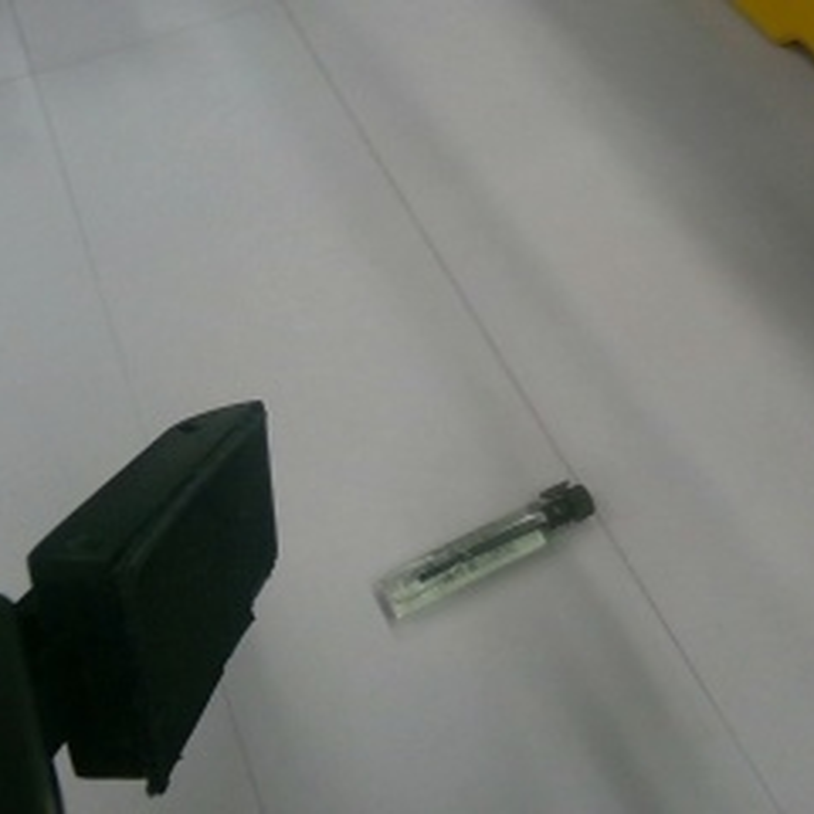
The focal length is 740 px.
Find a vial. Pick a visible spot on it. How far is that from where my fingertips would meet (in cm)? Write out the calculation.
Where the fingertips would meet: pixel (548, 449), depth ≈ 11.2 cm
Vial: pixel (486, 551), depth ≈ 16.7 cm
Forward = object depth - fingertip depth = 16.7 - 11.2 = 5.5 cm
Right of the fingertips ≈ -1.0 cm
Down from the fingertips ≈ 2.6 cm
Distance = √(forward² + right² + down²) = √(5.5² + (-1.0)² + 2.6²) = 6.2 cm
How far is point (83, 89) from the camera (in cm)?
25.4
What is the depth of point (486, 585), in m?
0.17
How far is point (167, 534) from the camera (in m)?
0.07
